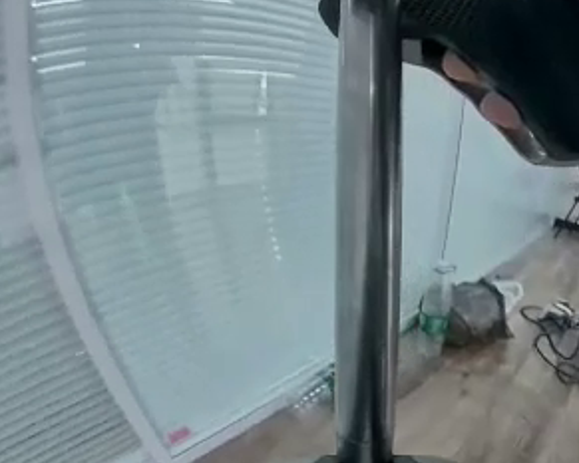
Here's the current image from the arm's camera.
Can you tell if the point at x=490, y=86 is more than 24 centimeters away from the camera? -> no
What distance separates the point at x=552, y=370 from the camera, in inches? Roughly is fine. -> around 27 inches
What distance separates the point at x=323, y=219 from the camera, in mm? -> around 716 millimeters
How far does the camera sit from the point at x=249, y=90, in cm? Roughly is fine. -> around 55 centimeters
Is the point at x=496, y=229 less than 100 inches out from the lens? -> yes
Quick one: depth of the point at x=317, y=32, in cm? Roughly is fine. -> around 59 centimeters
